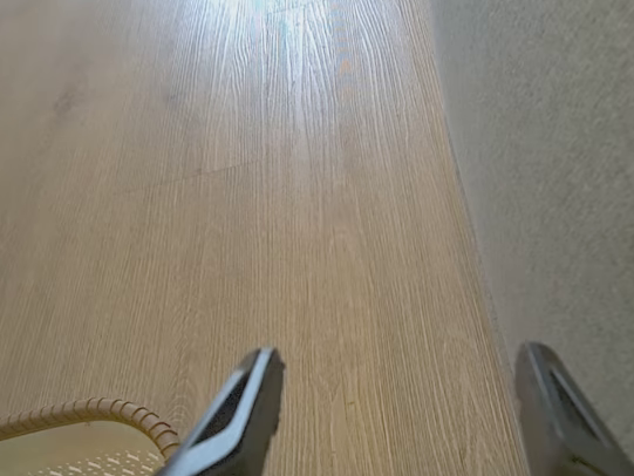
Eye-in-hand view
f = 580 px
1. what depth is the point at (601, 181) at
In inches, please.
About 5.3 inches.
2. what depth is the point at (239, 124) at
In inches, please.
About 27.2 inches.
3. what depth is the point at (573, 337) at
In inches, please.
About 6.0 inches.
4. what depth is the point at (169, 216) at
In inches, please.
About 24.6 inches.
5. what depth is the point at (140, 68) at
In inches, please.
About 32.8 inches.
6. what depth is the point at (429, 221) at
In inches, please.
About 20.5 inches.
